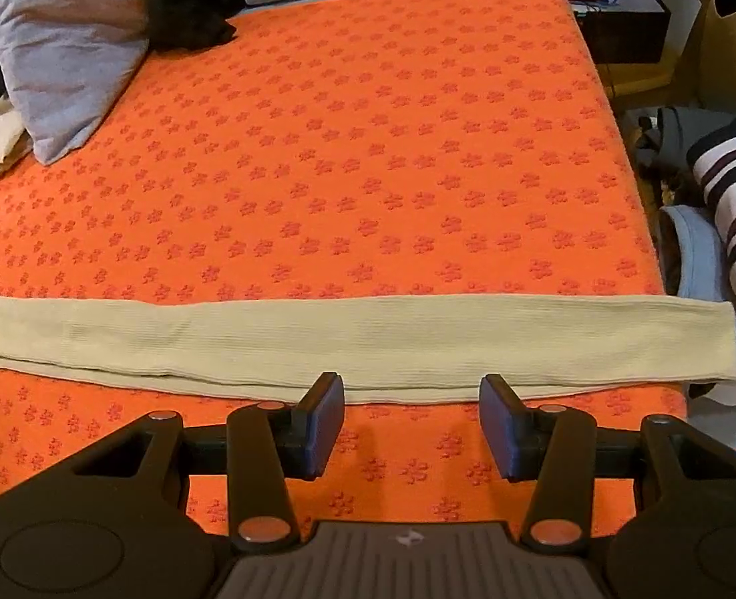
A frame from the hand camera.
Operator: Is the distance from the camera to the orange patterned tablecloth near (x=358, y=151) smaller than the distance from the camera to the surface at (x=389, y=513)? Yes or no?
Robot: No.
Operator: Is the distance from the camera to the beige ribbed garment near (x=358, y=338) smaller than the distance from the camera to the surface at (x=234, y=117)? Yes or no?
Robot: Yes.
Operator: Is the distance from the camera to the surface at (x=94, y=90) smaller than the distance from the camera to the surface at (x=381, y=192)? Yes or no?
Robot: No.
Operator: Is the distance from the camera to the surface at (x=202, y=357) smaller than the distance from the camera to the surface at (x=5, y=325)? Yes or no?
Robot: Yes.
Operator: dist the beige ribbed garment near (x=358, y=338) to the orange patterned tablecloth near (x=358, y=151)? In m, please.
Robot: ~0.128 m.
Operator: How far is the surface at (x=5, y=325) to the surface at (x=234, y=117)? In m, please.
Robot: ~0.236 m.
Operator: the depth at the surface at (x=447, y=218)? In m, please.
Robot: ~0.265 m.
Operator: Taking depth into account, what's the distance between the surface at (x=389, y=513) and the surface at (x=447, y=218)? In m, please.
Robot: ~0.154 m.
